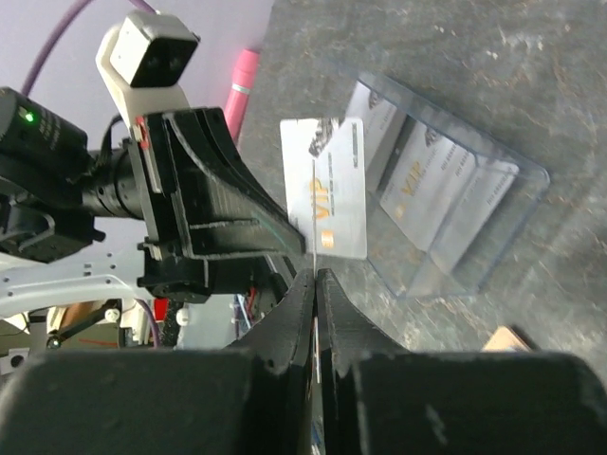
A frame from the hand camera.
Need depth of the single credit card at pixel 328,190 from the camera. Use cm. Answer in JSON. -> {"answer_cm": 24.9}
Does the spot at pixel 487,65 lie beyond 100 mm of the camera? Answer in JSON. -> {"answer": true}
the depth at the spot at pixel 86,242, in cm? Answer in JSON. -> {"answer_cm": 35.0}
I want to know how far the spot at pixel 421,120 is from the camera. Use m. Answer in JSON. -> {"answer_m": 0.306}
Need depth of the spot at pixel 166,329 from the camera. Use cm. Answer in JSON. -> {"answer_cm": 103.3}
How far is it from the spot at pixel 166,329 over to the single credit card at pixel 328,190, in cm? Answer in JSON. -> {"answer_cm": 90.5}
